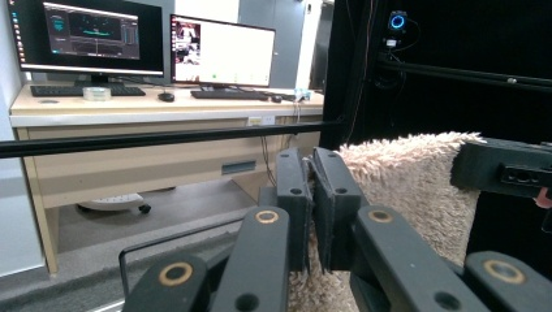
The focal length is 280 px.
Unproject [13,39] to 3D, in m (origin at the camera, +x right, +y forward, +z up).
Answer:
(-1.103, 1.181, 0.490)

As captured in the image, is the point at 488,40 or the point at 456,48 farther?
the point at 456,48

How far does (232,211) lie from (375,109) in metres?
1.06

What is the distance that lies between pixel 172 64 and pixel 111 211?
0.94 m

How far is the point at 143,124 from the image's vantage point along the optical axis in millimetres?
1191

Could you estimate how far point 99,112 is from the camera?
3.560 feet

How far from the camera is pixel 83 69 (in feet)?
4.42

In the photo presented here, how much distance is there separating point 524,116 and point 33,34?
197.0 centimetres

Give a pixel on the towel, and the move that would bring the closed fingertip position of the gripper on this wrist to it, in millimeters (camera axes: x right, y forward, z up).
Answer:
[415,189], offset (65, 37, -10)

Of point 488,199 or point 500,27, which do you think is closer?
point 500,27

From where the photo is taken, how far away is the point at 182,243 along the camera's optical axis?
1.49 m

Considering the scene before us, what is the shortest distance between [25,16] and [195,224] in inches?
48.92

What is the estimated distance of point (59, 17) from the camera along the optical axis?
48.60 inches

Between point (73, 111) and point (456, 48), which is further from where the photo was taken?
point (456, 48)

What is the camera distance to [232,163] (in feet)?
5.15

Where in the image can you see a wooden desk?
[129, 150]

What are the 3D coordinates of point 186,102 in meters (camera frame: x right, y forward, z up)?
(-0.436, 1.374, 0.264)

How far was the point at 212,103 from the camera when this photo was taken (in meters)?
1.43

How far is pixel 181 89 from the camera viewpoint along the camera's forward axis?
1664mm
